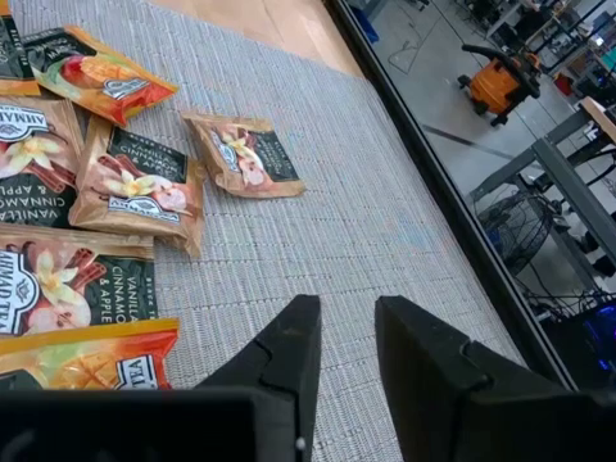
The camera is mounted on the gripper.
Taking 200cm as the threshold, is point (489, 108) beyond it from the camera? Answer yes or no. yes
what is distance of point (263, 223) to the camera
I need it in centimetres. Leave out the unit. 25.6
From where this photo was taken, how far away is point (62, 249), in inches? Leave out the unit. 6.7
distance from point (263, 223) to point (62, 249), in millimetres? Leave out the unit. 114
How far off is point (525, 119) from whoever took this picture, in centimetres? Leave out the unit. 391.5
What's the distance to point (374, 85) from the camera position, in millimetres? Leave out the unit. 472
